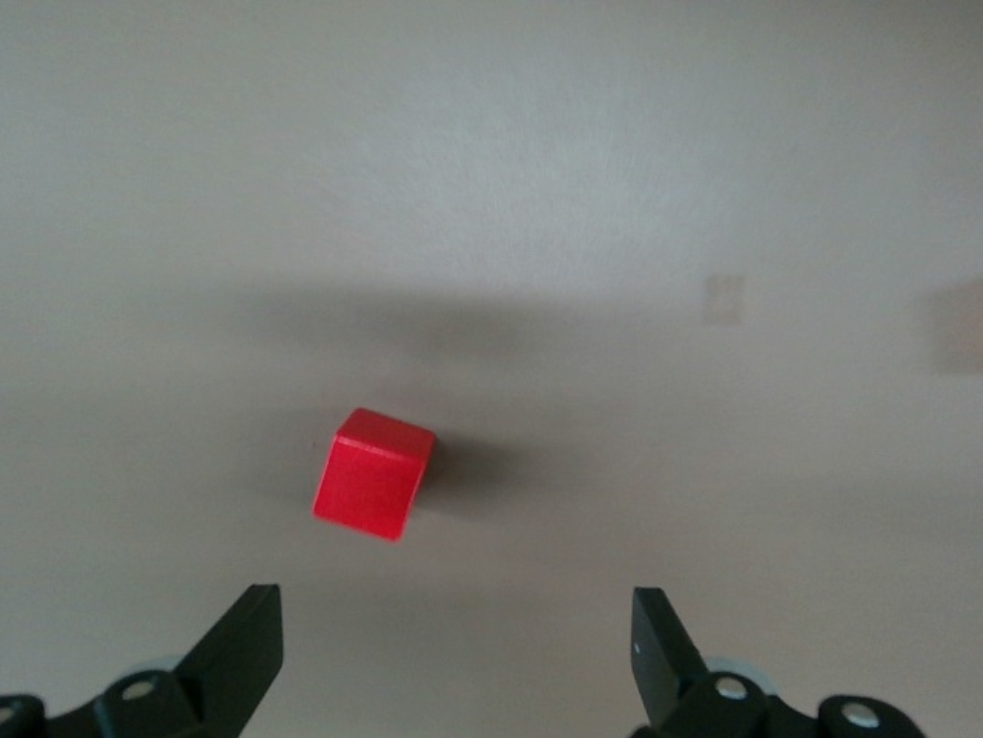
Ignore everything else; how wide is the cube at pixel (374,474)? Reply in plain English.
The cube at pixel (374,474) has a width of 0.049 meters.

